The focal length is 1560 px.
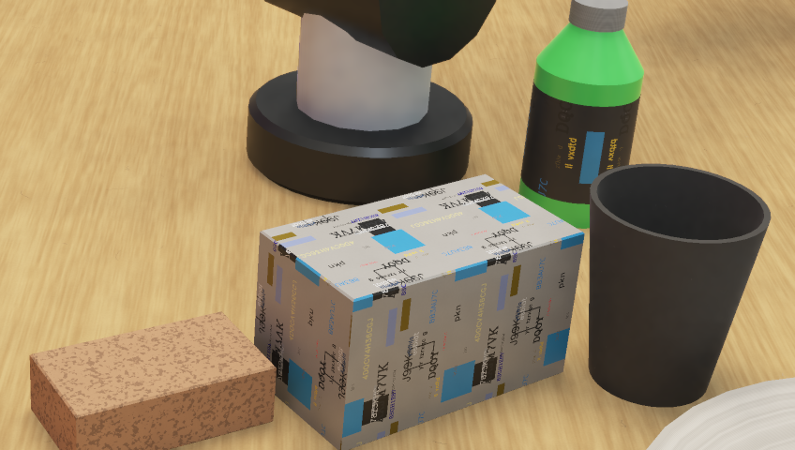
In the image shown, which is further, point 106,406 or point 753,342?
point 753,342

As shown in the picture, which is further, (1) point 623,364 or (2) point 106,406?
(1) point 623,364

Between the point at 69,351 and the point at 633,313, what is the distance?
24.1cm

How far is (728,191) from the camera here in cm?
70.8

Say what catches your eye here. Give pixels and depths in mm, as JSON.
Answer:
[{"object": "bottle", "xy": [580, 110], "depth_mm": 824}]

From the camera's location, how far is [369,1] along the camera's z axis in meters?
0.798

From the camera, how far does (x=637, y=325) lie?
67.8 cm

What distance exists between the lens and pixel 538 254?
672 mm

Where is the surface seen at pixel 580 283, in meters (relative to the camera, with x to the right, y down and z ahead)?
(0.094, 0.030, 0.798)

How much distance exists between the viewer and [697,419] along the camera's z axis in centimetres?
64.9

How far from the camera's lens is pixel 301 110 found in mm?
880

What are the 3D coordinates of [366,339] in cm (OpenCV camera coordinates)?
(-1.3, 4.6, 62.7)

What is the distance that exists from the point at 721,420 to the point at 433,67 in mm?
459

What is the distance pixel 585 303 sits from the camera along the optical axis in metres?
0.780

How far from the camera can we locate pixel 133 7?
1115mm

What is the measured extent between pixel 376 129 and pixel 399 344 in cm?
24.5

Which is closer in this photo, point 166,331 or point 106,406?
point 106,406

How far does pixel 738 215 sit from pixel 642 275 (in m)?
0.069
